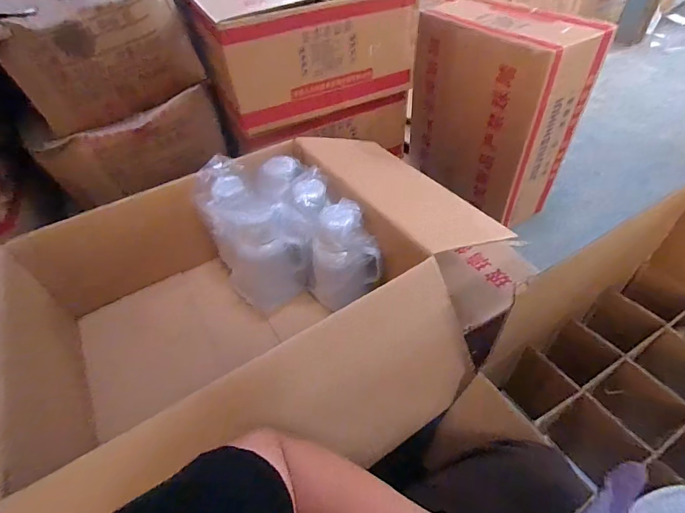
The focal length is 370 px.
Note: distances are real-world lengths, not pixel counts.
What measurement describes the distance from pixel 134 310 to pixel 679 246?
130.5 cm

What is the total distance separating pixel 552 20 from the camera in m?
1.026

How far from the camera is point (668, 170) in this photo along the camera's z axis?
1406mm

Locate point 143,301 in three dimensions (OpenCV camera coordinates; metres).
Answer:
(-0.523, 0.117, 0.984)

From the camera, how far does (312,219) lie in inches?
31.51

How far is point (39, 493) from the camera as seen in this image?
0.430 metres

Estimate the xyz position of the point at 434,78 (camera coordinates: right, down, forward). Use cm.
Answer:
(31.6, -61.1, 128.7)

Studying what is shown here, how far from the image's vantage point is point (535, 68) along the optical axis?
95.7 centimetres

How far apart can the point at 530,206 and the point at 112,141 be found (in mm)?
1316

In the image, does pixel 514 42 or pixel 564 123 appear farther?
pixel 564 123

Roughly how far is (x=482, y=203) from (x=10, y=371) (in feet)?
4.257

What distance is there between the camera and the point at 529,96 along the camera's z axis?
1004 millimetres

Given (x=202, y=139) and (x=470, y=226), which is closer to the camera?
(x=470, y=226)

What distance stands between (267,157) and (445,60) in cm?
67.8

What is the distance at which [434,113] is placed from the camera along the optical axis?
1338 millimetres

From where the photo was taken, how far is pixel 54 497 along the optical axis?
0.436 m

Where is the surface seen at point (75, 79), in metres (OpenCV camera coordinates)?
(-0.623, -0.413, 0.873)

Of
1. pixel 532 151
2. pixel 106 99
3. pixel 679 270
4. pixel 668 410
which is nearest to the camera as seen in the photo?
pixel 668 410

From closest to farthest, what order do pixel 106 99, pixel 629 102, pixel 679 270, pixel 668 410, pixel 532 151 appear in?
pixel 668 410 < pixel 679 270 < pixel 106 99 < pixel 532 151 < pixel 629 102

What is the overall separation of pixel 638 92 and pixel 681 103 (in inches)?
7.40

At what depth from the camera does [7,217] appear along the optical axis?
89.4 cm

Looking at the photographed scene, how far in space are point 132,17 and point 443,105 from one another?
92.4 cm

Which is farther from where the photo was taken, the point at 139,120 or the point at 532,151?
the point at 532,151
